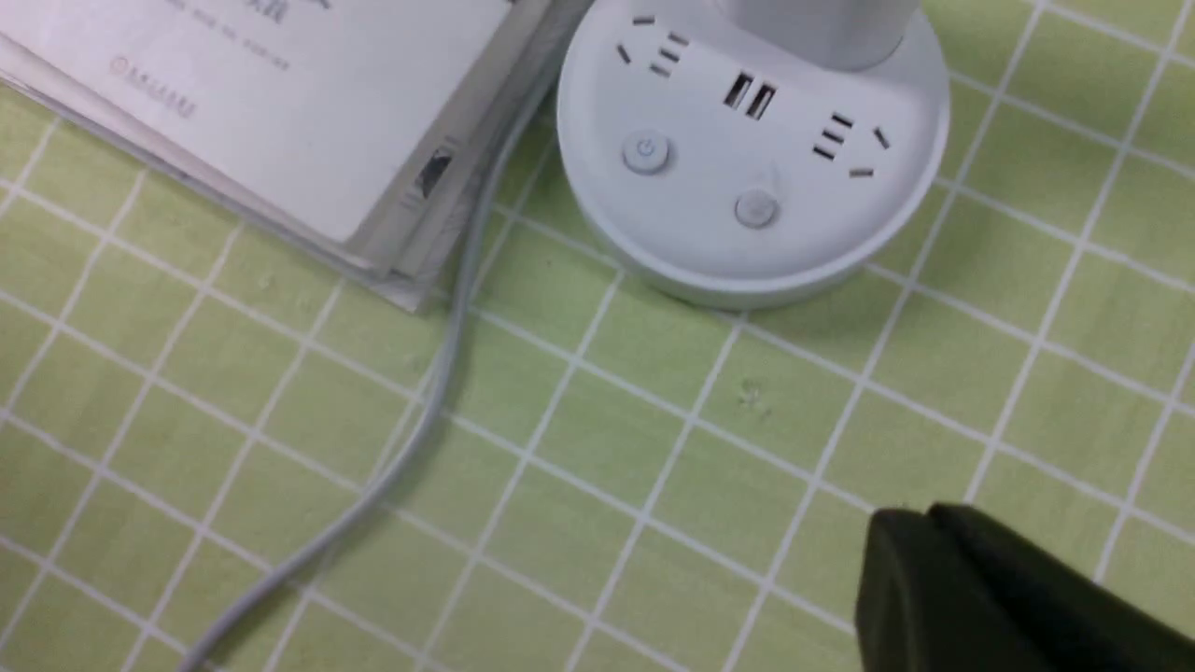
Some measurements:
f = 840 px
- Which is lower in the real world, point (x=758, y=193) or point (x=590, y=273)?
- Point (x=590, y=273).
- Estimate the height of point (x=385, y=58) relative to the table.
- 3.9 centimeters.
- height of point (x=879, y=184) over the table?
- 3.2 centimeters.
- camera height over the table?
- 30.7 centimeters.
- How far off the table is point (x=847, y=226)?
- 3.1 centimeters.
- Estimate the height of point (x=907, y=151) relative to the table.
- 3.1 centimeters.
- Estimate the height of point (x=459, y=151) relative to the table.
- 2.4 centimeters.
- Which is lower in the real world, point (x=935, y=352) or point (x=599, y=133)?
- Point (x=935, y=352).
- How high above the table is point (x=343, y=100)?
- 3.9 centimeters.
